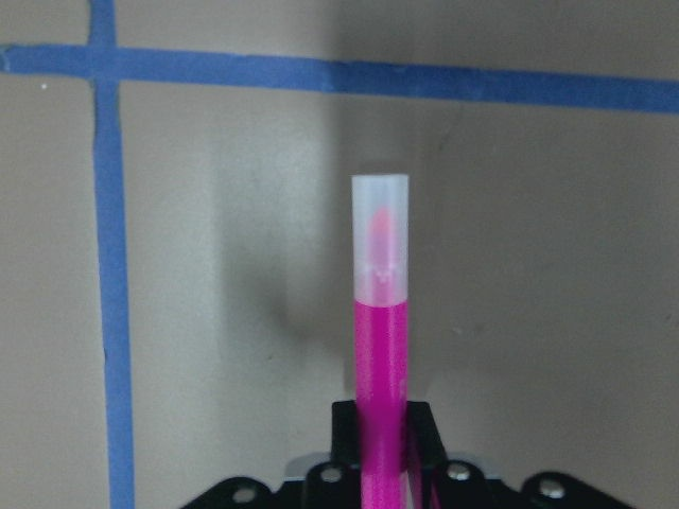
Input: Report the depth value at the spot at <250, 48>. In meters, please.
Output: 0.156 meters
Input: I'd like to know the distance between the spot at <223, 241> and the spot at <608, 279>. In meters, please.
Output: 0.136 meters
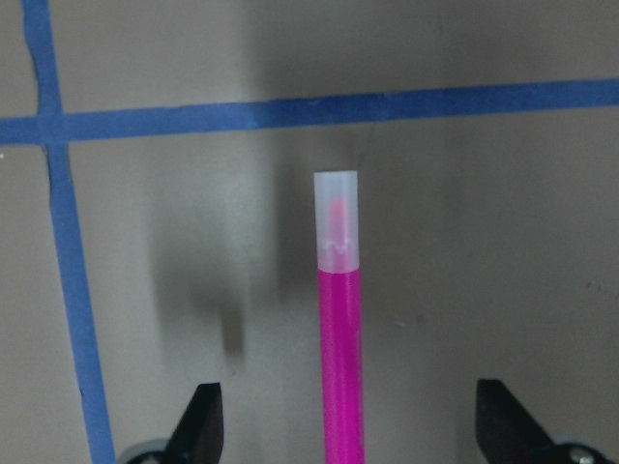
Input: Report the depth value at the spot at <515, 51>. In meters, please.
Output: 0.161 meters
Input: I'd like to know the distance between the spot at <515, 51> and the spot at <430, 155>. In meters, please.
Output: 0.047 meters
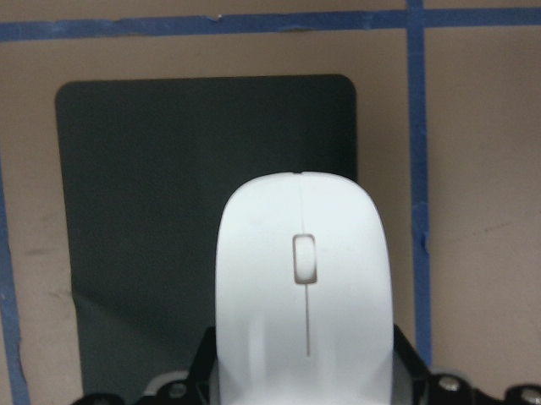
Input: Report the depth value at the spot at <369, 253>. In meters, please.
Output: 0.145 meters
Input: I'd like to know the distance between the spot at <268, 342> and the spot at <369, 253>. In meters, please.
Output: 0.049 meters
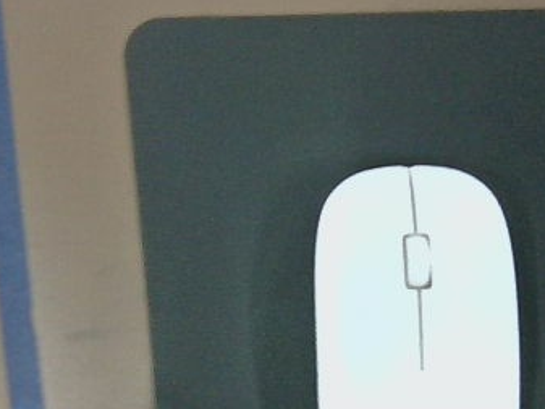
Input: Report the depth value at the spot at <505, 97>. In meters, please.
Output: 0.225 meters
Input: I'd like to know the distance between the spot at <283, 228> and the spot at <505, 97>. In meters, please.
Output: 0.078 meters
